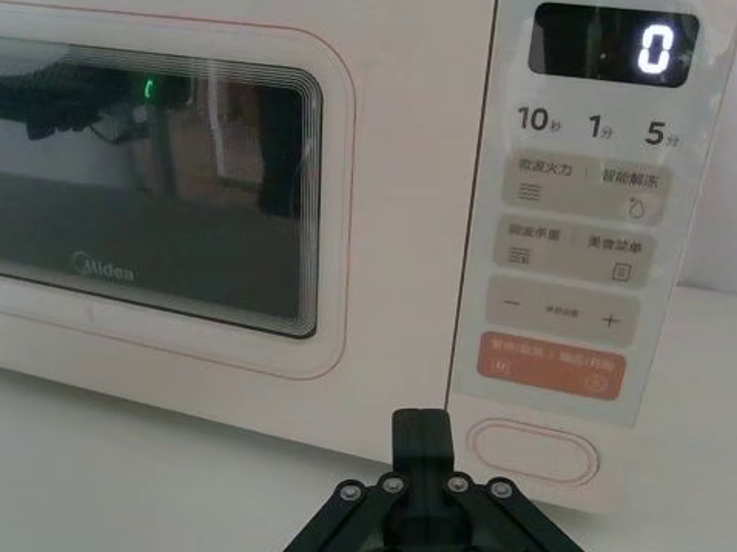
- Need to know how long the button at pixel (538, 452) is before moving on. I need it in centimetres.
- 5.8 cm.
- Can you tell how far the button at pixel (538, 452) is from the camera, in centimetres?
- 26.8 cm.
